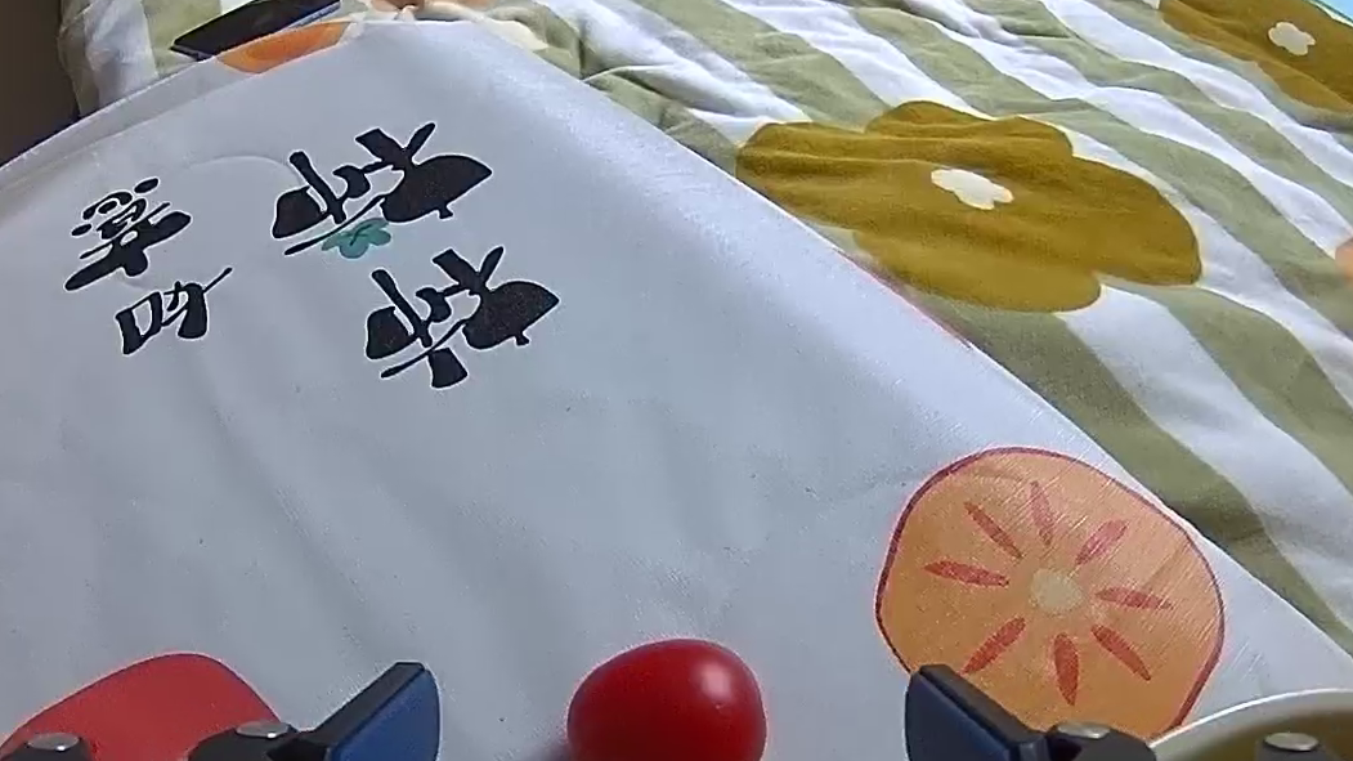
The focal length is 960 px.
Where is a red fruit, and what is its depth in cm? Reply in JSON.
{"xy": [668, 721], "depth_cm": 16.3}
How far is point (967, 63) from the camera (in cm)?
72.2
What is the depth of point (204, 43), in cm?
72.3
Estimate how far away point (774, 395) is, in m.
0.239
